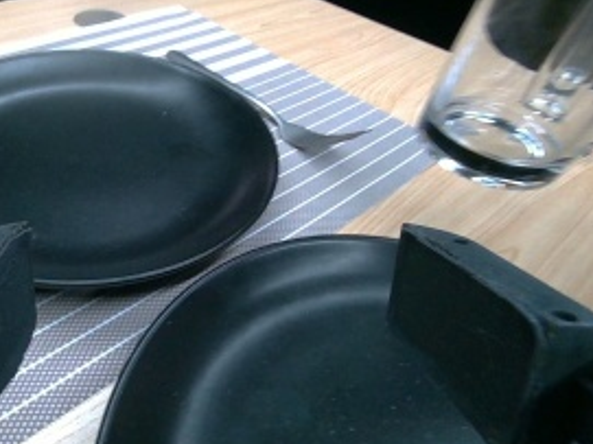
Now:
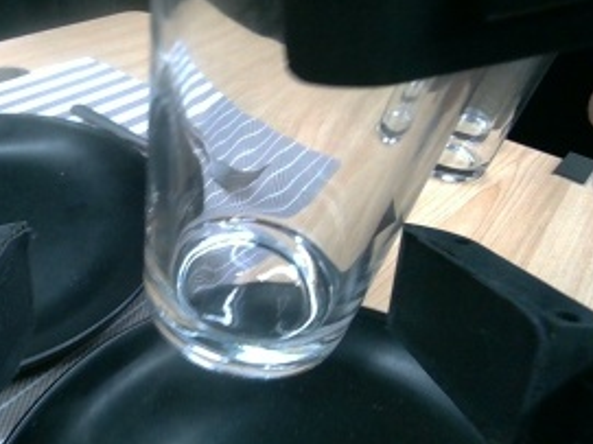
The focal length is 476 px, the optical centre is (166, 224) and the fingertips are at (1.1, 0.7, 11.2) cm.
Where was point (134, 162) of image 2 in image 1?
[236, 109]
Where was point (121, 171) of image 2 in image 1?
[222, 116]
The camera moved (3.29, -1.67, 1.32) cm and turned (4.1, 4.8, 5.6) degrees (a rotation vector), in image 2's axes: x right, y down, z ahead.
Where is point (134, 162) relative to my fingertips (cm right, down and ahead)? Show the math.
Match in image 1: (236, 109)
Lens distortion: small
With the camera's turn undone = (236, 109) rotated by (-4.1, -4.8, -5.6) degrees = (185, 141)
Disparity in x = 185 − 134 = 51 px
Pixels from centre = 185 − 166 = 19 px
Depth = (focal length × move right − pixels from centre × move ahead) / disparity = (476 × 3.29 − 19 × 1.32) / 51 = (1566.04 − 25.08) / 51 = 1540.96 / 51 = 30.2 cm
Right of the camera = (x − centre x) × depth / focal length = (134 − 166) × 30.2 / 476 = -2.0 cm
Down from the camera = (y − centre y) × depth / focal length = (162 − 224) × 30.2 / 476 = -3.9 cm
Offset = (right, down, depth) − fingertips = (-2.0, -3.9, 30.2) − (1.1, 0.7, 11.2) = (-3.1, -4.6, 19.0) cm
Between the fingers? no
